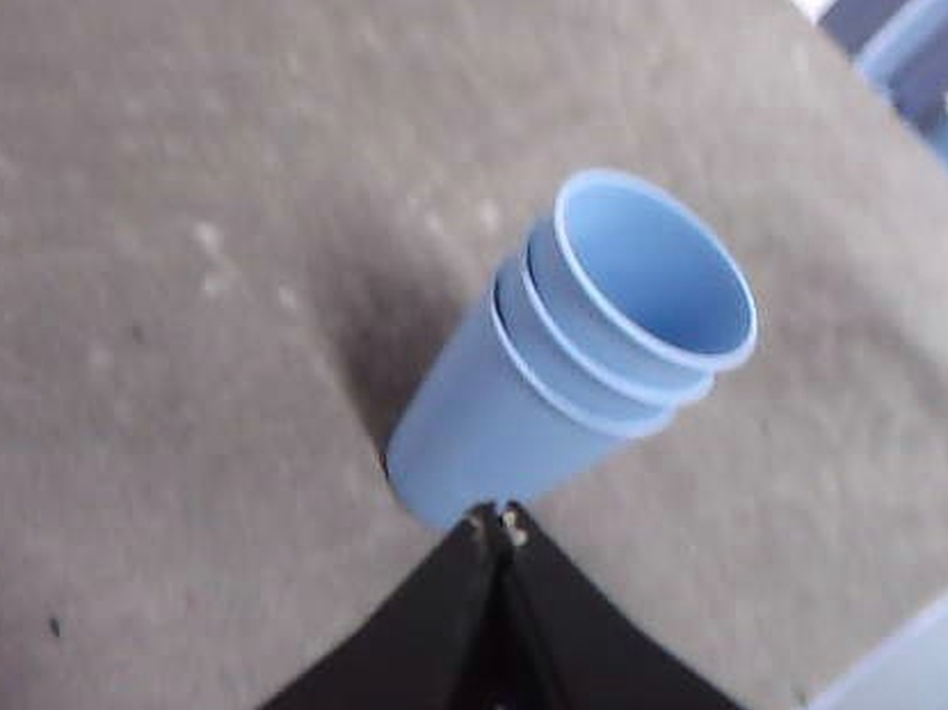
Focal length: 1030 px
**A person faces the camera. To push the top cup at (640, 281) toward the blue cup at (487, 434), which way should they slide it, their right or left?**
Right

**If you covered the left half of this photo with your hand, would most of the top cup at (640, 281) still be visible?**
Yes

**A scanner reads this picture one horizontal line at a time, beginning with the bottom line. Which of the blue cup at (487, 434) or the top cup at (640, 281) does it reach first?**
The blue cup

